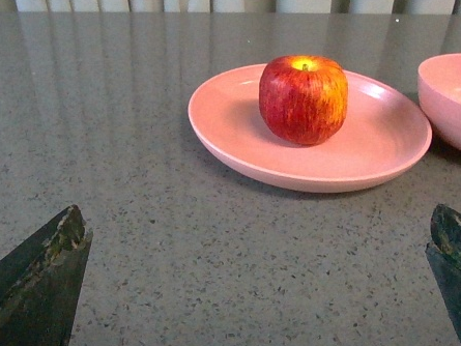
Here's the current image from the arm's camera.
> Tell me the gap between the fingertips and the apple. Measure in centimeters.
20.5 cm
> Please report the distance between the fingertips and the plate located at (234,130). Measure in centimeters.
25.1 cm
